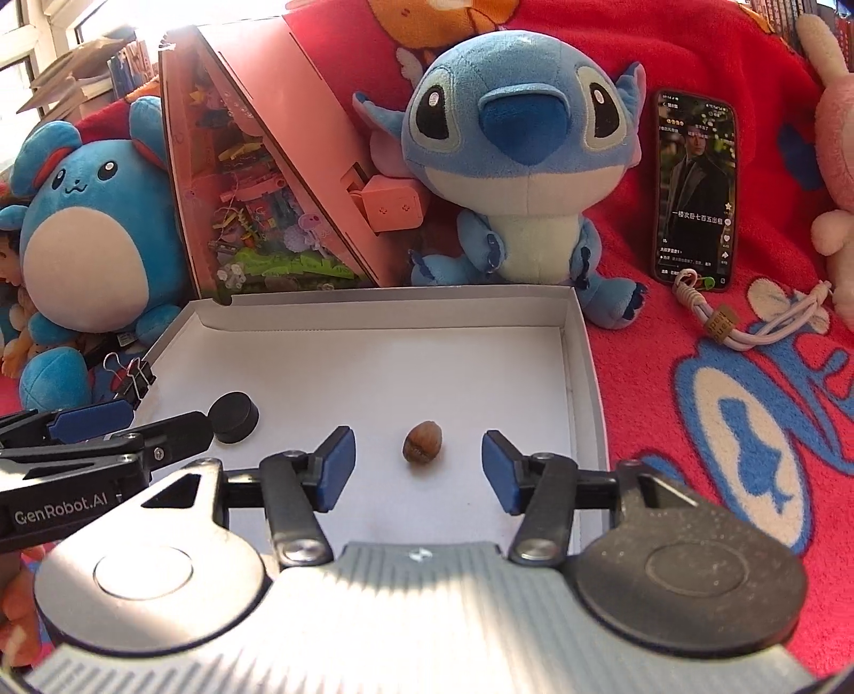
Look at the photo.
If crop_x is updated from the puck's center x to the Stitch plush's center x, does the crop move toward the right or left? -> Right.
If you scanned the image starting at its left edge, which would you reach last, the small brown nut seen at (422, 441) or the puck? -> The small brown nut.
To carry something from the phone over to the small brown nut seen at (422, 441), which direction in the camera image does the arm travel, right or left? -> Left.
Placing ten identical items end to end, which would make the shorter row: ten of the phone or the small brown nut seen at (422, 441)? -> The small brown nut.
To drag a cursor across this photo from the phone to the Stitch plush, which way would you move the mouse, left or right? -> Left.
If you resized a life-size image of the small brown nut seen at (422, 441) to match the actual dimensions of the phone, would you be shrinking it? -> No.
